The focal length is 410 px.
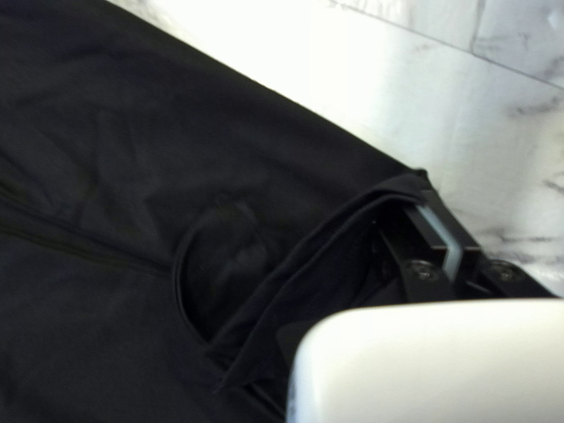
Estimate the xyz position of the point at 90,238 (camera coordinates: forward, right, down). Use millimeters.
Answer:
(198, -96, 14)

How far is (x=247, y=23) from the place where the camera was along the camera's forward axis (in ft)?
0.719

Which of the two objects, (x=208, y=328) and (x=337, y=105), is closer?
(x=208, y=328)

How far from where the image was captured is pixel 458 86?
0.920ft

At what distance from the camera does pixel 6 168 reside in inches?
7.07

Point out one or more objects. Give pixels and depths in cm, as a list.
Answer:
- t-shirt (72,298): 19.9 cm

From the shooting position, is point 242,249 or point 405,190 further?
point 242,249

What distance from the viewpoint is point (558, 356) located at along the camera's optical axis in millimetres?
74

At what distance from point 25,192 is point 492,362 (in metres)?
0.194

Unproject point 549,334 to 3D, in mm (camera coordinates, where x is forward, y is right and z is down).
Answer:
(79, 48, 22)

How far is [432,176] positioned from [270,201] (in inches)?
4.59

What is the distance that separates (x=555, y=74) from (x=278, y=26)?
0.694 feet

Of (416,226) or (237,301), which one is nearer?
(416,226)

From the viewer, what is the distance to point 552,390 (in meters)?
0.069

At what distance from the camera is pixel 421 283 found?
0.113 metres

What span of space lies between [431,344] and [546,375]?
17mm

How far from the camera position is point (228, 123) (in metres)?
0.219

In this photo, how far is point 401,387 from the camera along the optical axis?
68 mm
